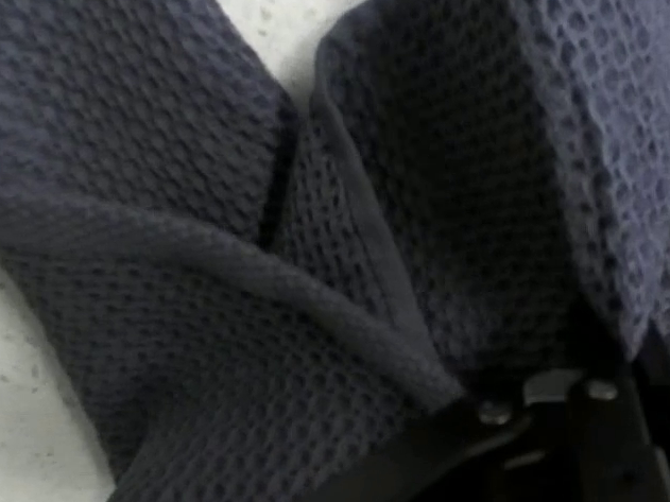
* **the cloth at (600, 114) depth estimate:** 5 in
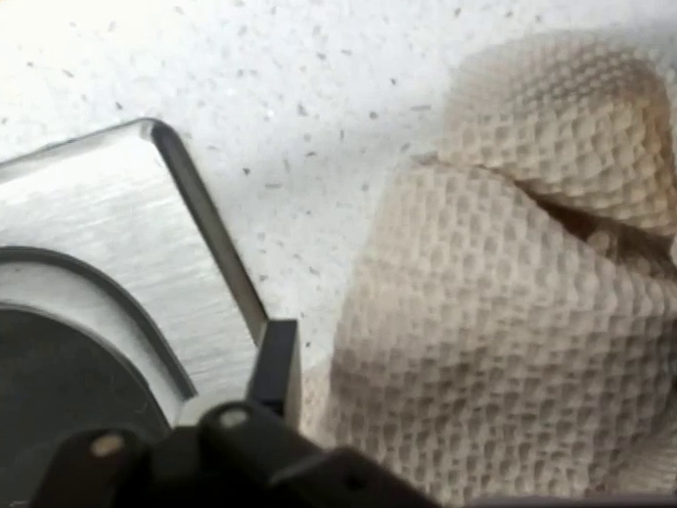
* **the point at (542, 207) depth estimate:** 6 in
